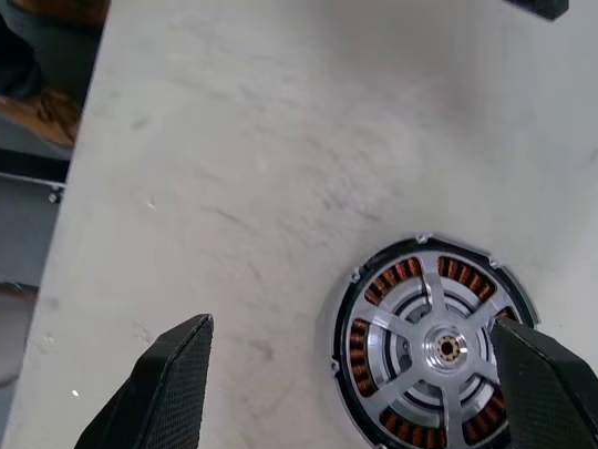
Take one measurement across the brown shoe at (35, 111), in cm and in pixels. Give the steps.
Actual size ≈ 8.6 cm
Edges: (27, 128), (47, 88)
Size in pixels = √((47 − 27)² + (128 − 88)²) = 45 px
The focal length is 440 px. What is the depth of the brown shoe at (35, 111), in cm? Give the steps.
Distance = focal length × actual size ÷ size in pixels = 440 × 8.6 ÷ 45 = 84.1 cm
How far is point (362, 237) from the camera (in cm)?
21.0
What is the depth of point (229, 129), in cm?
20.6
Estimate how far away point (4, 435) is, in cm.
15.2
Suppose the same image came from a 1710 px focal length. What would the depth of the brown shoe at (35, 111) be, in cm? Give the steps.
Distance = focal length × actual size ÷ size in pixels = 1710 × 8.6 ÷ 45 = 326.8 cm
